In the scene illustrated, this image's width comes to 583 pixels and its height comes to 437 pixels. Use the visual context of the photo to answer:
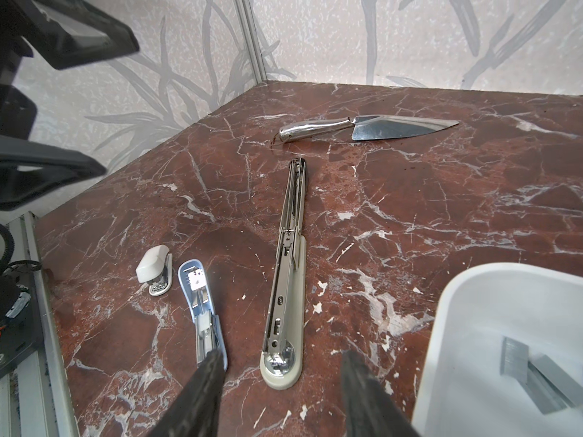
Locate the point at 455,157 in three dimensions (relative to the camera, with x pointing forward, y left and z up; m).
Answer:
(0.356, -0.227, 0.079)

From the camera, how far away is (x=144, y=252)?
35.8 cm

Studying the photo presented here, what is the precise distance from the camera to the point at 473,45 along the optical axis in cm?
46.8

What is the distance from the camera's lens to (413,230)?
28.7cm

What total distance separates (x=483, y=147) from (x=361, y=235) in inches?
8.79

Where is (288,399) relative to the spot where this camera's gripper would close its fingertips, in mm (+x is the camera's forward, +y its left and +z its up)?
(106, -3, -87)

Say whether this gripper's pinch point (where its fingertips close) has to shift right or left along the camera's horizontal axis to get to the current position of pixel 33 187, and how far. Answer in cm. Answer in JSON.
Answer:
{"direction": "left", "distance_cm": 14.1}

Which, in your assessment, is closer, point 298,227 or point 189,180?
point 298,227

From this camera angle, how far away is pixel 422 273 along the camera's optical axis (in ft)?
0.823

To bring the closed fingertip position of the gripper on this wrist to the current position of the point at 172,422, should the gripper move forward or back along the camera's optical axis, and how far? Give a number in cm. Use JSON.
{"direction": "back", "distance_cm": 3.4}

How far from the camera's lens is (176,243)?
0.356m

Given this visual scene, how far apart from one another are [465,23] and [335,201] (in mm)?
407

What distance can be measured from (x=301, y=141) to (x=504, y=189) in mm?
311

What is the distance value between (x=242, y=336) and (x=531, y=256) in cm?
28.3

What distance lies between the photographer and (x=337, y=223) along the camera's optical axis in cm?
31.8

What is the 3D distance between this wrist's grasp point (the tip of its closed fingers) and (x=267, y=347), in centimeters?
12.0

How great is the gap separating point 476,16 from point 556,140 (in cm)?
25.5

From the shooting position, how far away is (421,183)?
0.335 metres

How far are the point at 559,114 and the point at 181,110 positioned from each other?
2.588 feet

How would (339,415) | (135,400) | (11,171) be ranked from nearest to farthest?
(11,171) < (339,415) < (135,400)

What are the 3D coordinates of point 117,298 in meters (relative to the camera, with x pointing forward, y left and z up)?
(0.307, 0.226, -0.098)

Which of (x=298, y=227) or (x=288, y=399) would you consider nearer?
(x=288, y=399)

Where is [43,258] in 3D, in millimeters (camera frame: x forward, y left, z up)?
(401, 427, -64)

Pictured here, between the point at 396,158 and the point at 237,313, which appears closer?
the point at 237,313

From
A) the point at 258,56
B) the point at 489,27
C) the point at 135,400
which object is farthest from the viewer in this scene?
the point at 258,56

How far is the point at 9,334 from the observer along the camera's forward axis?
28.6 cm

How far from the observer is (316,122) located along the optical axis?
0.453 meters
